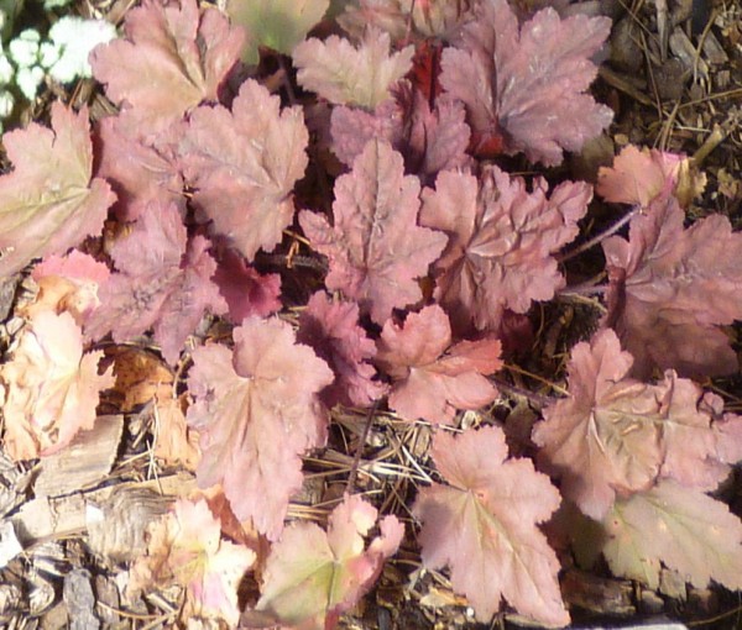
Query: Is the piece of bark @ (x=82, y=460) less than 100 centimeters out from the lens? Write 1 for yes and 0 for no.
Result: 1
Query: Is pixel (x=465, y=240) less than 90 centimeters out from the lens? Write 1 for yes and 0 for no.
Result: 1
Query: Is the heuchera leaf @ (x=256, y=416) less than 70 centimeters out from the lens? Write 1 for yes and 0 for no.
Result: 1
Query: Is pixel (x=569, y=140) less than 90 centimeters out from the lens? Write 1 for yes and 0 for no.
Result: 1
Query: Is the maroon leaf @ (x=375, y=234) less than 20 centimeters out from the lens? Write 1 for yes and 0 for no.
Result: 0
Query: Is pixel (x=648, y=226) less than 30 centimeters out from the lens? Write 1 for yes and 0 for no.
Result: 0
